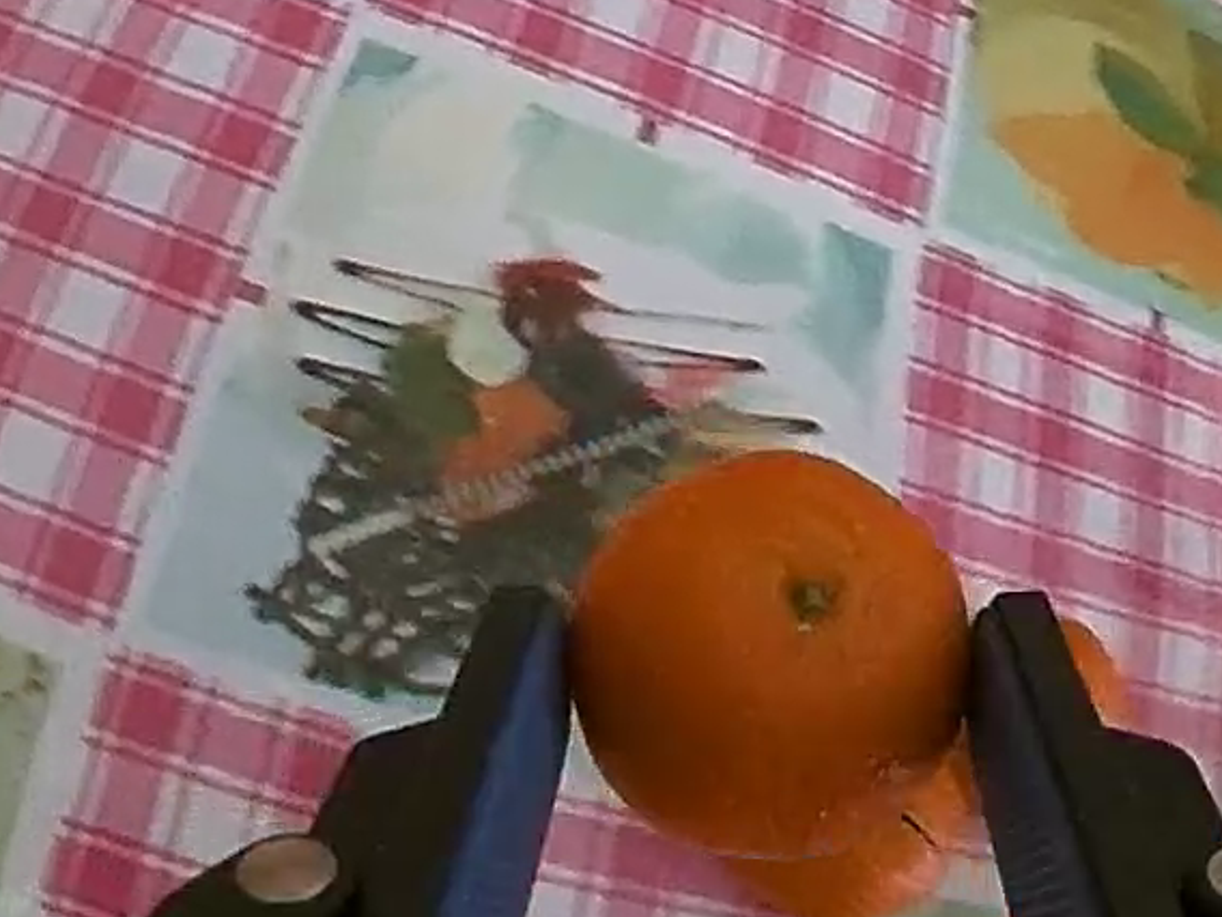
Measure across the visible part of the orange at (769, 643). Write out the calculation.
Physical span ≈ 3.9 cm
Endpoints: (769, 450), (769, 857)
Apparent span = 857 − 450 = 407 px
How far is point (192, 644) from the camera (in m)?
0.182
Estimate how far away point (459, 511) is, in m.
0.210
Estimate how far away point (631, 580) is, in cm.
11.9
